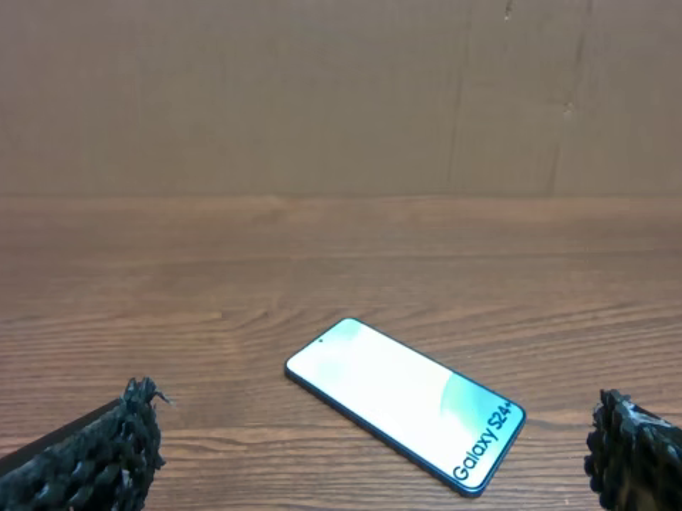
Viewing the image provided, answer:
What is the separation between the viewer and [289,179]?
618 mm

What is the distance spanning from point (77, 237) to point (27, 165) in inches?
6.46

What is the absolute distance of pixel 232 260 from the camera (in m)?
0.480

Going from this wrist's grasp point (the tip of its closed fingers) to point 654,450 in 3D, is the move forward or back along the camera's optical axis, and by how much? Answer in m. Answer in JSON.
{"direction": "back", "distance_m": 0.021}

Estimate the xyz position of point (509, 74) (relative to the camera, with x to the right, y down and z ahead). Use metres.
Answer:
(0.209, -0.225, 0.554)

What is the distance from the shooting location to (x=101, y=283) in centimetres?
44.6

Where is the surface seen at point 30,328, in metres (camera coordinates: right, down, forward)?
(-0.247, 0.059, 0.390)

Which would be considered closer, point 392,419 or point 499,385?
point 392,419

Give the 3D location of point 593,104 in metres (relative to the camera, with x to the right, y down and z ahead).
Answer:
(0.327, -0.196, 0.569)

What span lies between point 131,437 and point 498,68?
0.580m

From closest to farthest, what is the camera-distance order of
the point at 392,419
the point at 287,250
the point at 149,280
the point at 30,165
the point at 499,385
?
the point at 392,419, the point at 499,385, the point at 149,280, the point at 287,250, the point at 30,165

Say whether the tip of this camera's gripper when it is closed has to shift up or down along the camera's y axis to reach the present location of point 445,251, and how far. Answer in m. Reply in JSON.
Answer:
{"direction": "up", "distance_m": 0.038}

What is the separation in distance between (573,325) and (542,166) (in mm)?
303

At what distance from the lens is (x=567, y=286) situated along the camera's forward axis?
0.429 metres

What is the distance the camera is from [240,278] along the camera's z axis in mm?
450

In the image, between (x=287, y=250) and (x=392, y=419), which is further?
(x=287, y=250)

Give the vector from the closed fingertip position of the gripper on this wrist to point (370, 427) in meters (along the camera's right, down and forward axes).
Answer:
(0.011, 0.074, 0.194)

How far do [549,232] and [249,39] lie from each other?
16.34 inches

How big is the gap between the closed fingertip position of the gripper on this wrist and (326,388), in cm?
22.8

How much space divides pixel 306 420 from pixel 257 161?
1.281 feet

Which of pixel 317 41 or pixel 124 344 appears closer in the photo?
pixel 124 344

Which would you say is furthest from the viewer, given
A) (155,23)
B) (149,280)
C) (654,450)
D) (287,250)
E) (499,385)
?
(155,23)

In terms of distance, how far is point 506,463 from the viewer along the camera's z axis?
268 mm

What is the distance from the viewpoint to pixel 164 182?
24.37 inches

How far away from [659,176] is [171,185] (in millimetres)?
672

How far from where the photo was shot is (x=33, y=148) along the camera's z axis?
23.60 inches

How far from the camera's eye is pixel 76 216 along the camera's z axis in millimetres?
573
